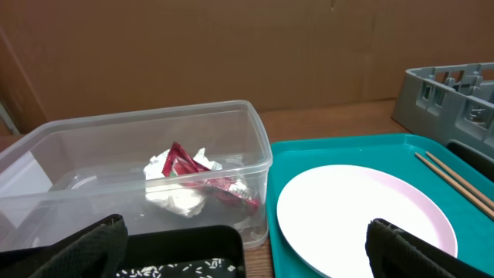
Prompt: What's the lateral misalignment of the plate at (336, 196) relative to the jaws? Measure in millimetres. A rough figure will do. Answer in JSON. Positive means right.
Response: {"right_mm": 120}

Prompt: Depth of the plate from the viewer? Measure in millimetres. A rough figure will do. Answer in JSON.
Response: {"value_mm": 335}

